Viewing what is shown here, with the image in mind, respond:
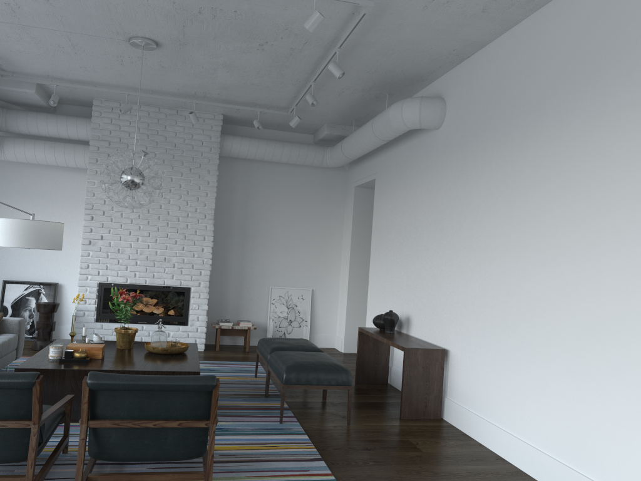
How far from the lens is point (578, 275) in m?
3.38

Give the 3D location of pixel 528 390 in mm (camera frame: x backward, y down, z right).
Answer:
(-3769, 1018, 1413)

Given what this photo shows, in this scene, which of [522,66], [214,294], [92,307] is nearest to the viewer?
[522,66]

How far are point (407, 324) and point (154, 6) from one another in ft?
12.6

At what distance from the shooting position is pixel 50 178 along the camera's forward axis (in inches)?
299

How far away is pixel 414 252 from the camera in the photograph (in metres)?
5.85

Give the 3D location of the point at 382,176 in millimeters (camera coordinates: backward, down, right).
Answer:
(-7013, -803, 779)

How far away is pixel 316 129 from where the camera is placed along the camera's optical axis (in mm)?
8097

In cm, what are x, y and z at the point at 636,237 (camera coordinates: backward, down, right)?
(-296, -2, 169)

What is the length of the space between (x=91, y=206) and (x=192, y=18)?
11.5 feet

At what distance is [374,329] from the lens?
19.6 ft

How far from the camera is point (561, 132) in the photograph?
3.64 m

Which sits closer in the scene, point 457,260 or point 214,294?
point 457,260

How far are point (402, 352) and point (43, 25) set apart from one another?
184 inches

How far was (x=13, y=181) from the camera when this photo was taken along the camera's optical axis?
7.49 metres

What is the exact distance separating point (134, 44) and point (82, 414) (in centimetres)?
364

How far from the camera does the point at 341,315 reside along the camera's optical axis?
833 cm

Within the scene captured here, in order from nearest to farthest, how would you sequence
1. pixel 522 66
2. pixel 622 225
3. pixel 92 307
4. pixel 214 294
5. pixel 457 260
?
pixel 622 225 < pixel 522 66 < pixel 457 260 < pixel 92 307 < pixel 214 294

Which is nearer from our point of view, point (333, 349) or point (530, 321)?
point (530, 321)

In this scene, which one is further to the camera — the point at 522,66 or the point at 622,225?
the point at 522,66

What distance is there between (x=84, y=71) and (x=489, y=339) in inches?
200

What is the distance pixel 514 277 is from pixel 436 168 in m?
1.75

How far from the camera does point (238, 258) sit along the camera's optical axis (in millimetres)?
8172
